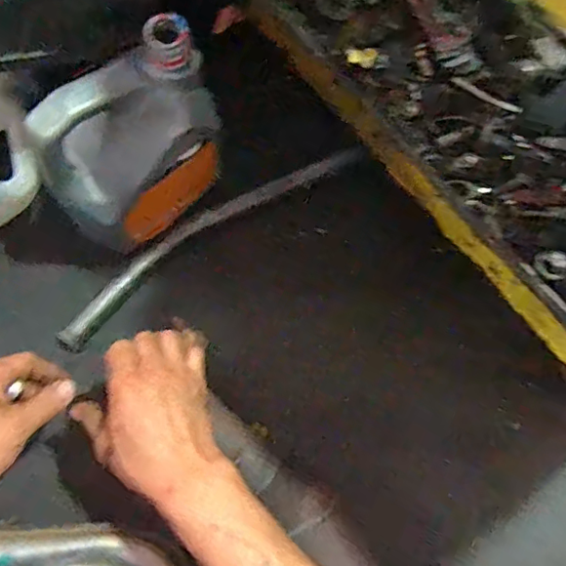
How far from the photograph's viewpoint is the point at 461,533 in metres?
0.712

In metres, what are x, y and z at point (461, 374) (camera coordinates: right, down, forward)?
(0.221, 0.114, 0.748)

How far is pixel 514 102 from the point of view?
0.699 metres

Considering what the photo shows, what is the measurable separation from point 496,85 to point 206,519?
0.600 m

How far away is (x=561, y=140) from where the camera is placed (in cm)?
69.4

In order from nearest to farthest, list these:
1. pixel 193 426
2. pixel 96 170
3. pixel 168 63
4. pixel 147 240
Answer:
pixel 193 426 < pixel 168 63 < pixel 96 170 < pixel 147 240

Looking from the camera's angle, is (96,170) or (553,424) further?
(553,424)

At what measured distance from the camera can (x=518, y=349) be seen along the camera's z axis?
0.726 metres

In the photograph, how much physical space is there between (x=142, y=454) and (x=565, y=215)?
21.17 inches

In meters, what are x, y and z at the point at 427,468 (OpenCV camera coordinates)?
(0.177, 0.233, 0.742)

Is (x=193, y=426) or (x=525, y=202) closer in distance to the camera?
(x=193, y=426)

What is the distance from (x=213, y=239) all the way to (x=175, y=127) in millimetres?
212

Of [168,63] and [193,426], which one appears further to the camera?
[168,63]

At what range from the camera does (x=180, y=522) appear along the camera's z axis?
1.328 ft

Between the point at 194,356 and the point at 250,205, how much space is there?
0.936 ft

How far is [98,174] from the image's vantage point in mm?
544

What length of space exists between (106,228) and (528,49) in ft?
1.848

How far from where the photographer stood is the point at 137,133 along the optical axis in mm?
517

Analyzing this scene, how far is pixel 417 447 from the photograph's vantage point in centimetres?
75.2

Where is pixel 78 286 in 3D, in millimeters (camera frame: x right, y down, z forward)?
(-259, 3, 665)

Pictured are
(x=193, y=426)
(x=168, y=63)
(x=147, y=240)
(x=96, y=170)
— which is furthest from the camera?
(x=147, y=240)

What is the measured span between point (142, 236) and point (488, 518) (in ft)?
1.747

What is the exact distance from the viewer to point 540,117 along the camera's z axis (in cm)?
69.8
